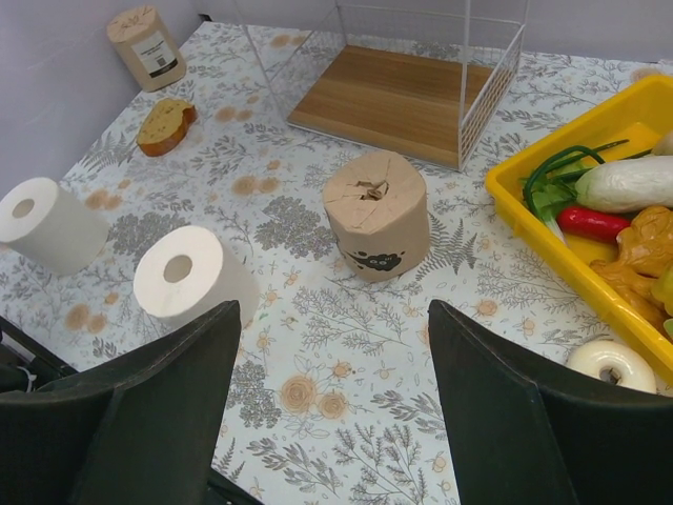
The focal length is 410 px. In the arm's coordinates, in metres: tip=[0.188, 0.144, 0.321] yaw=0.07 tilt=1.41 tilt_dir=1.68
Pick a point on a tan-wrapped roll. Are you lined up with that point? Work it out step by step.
Tan-wrapped roll: at (374, 199)
Spot straight below the gripper: (413, 430)
Offset right in the image ≈ -0.011 m
Offset up in the image ≈ 0.212 m
Image right, in the arm's axes = (cos(yaw), sin(yaw)) = (cos(0.07), sin(0.07)) = (0.998, 0.070)
Image up, in the arm's axes = (-sin(yaw), cos(yaw)) = (-0.070, 0.998)
Move = offset right × image right + offset up × image up = -0.011 × (0.998, 0.070) + 0.212 × (-0.070, 0.998) = (-0.026, 0.211) m
Target = tip + move = (0.188, 0.144) + (-0.026, 0.211) = (0.162, 0.355) m
Distance to move = √((-0.026)² + 0.211²) = 0.213 m
Lined up (within 0.02 m)? 0.213 ≥ 0.02, so no
